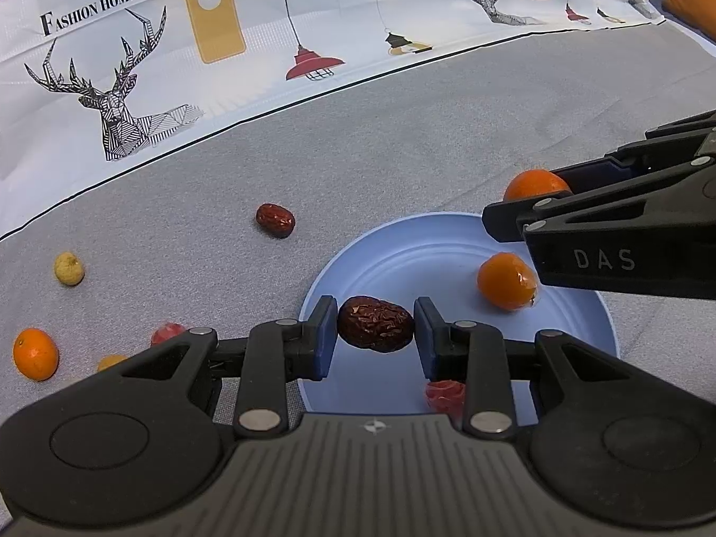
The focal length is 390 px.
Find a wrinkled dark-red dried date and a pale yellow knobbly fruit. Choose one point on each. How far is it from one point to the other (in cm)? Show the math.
Wrinkled dark-red dried date: pixel (374, 323), depth: about 14.2 cm
Pale yellow knobbly fruit: pixel (68, 269), depth: about 24.1 cm
Difference in the image plane: about 24.7 cm
Depth difference = 24.1 - 14.2 = 9.9 cm
Total distance = sqrt(difference in the image plane^2 + depth difference^2) = sqrt(24.7^2 + 9.9^2) = 26.6 cm
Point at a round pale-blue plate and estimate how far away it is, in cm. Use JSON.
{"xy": [389, 249], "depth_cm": 27.7}
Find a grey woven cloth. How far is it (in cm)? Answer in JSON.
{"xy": [442, 133], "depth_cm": 39.5}
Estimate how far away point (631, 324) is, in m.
0.245
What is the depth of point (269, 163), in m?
0.358
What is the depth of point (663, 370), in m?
0.216
